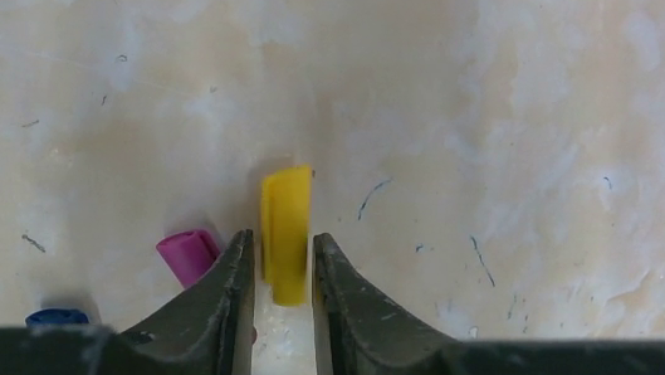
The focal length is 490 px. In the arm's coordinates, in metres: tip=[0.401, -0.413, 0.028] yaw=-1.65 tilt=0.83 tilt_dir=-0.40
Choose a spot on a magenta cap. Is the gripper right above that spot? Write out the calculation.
Magenta cap: pixel (191, 252)
Spot straight below the gripper: (286, 246)
Gap right in the picture ≈ -0.029 m
Gap up in the picture ≈ 0.001 m
Picture right, in the arm's axes = (cos(yaw), sin(yaw)) = (cos(-1.65), sin(-1.65)) = (-0.079, -0.997)
Picture up, in the arm's axes = (-sin(yaw), cos(yaw)) = (0.997, -0.079)
Move = gap right × picture right + gap up × picture up = -0.029 × (-0.079, -0.997) + 0.001 × (0.997, -0.079) = (0.003, 0.029) m
New position = tip + move = (0.401, -0.413) + (0.003, 0.029) = (0.404, -0.384) m
Distance to move = √(0.003² + 0.029²) = 0.029 m
Lined up (within 0.02 m)? 0.029 ≥ 0.02, so no
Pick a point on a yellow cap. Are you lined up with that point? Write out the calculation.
Yellow cap: pixel (285, 189)
Spot straight below the gripper: (286, 246)
Gap right in the picture ≈ -0.002 m
Gap up in the picture ≈ 0.018 m
Picture right, in the arm's axes = (cos(yaw), sin(yaw)) = (cos(-1.65), sin(-1.65)) = (-0.079, -0.997)
Picture up, in the arm's axes = (-sin(yaw), cos(yaw)) = (0.997, -0.079)
Move = gap right × picture right + gap up × picture up = -0.002 × (-0.079, -0.997) + 0.018 × (0.997, -0.079) = (0.018, 0.001) m
New position = tip + move = (0.401, -0.413) + (0.018, 0.001) = (0.419, -0.412) m
Distance to move = √(0.018² + 0.001²) = 0.018 m
Lined up (within 0.02 m)? 0.018 < 0.02, so yes
